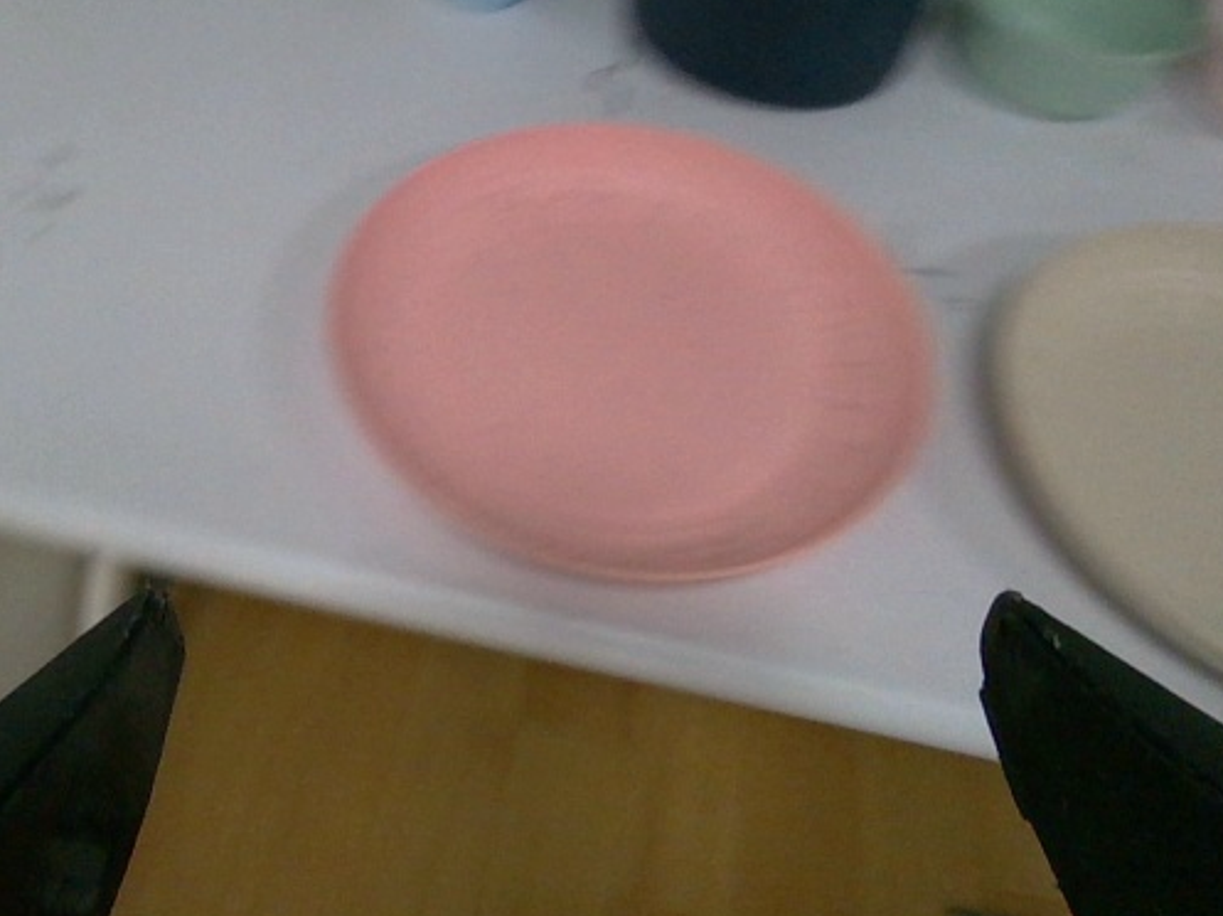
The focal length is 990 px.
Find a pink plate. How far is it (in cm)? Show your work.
Location: (621, 341)
Edge pixels: (335, 352), (931, 352)
Span in the image = 931 - 335 = 596 px
Actual span ≈ 23.1 cm
Distance = focal length * actual span / span in the image = 990 * 23.1 / 596 = 38.4 cm
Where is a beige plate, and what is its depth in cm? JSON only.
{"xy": [1123, 363], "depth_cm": 41.3}
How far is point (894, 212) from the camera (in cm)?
48.7
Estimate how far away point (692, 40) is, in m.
0.504
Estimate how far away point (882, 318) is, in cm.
40.0
